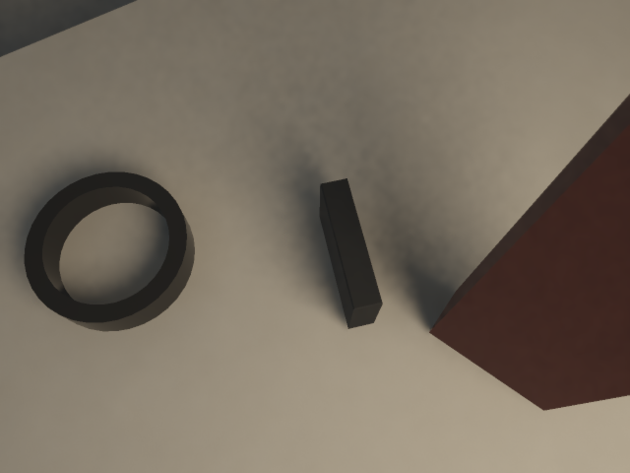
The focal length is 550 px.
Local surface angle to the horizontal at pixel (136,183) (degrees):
1°
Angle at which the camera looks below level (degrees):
69°
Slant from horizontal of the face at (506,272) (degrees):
90°
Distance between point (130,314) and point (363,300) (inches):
5.3 inches
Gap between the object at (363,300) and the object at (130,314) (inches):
3.3 inches
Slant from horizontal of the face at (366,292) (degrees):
0°
